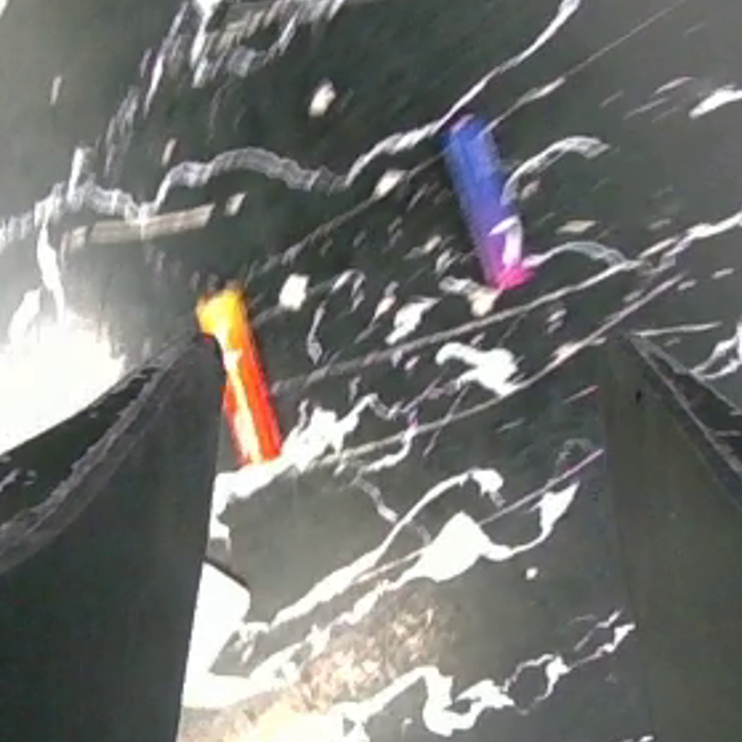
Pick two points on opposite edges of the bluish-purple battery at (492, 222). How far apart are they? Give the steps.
True size ~ 4.4 cm
Edge pixels: (460, 117), (512, 285)
Size in the image = sqrt((512 - 460)**2 + (285 - 117)**2) = 176 px
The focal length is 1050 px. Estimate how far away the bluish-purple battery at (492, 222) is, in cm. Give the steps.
Distance from the camera = focal length * true size / size in the image = 1050 * 4.4 / 176 = 26.2 cm
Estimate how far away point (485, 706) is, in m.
0.277
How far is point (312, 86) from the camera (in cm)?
26.1
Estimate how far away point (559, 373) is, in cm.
27.7
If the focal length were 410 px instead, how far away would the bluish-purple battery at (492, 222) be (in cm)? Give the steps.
Distance from the camera = focal length * true size / size in the image = 410 * 4.4 / 176 = 10.3 cm
